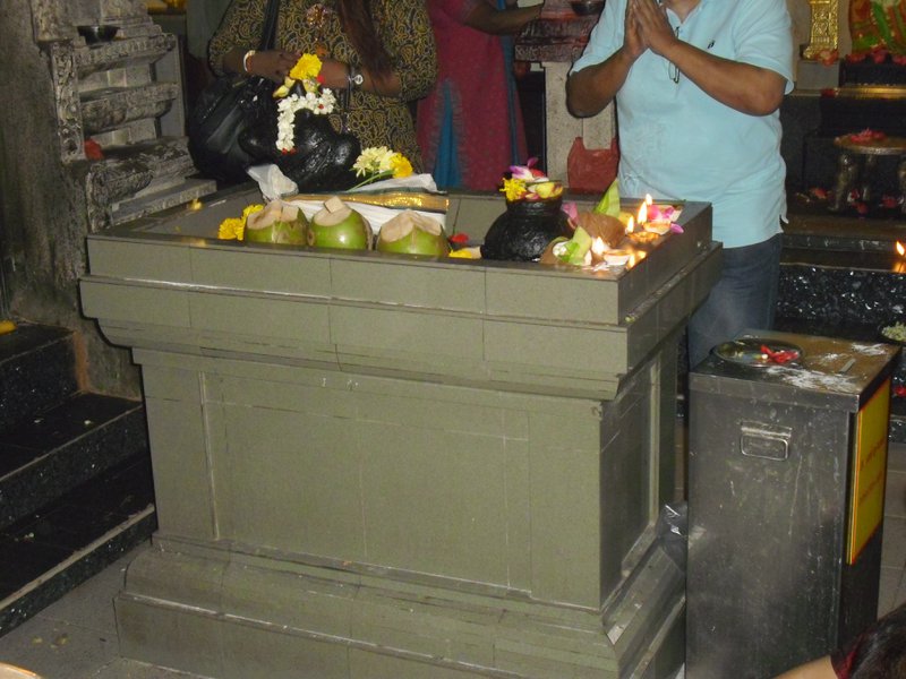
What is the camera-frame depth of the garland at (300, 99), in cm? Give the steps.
Opposite edges: (316, 55), (282, 153)
True size across the line of sight ≈ 21.6 cm
Size in the image = √((316 − 282)² + (153 − 55)²) = 104 px
Focal length ≈ 1440 px
Depth = focal length × true size / size in the image = 1440 × 21.6 / 104 = 299.1 cm
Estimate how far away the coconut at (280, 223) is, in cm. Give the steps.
Opposite edges: (245, 224), (308, 223)
True size across the line of sight ≈ 12.6 cm
Size in the image = √((308 − 245)² + (224 − 223)²) = 63 px
Depth = focal length × true size / size in the image = 1440 × 12.6 / 63 = 288.0 cm
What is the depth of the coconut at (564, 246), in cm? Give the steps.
Opposite edges: (541, 258), (590, 258)
True size across the line of sight ≈ 8.8 cm
Size in the image = 590 − 541 = 49 px
Depth = focal length × true size / size in the image = 1440 × 8.8 / 49 = 258.6 cm
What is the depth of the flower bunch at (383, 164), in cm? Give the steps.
Opposite edges: (351, 171), (409, 160)
True size across the line of sight ≈ 12.2 cm
Size in the image = √((409 − 351)² + (171 − 160)²) = 59 px
Depth = focal length × true size / size in the image = 1440 × 12.2 / 59 = 297.8 cm
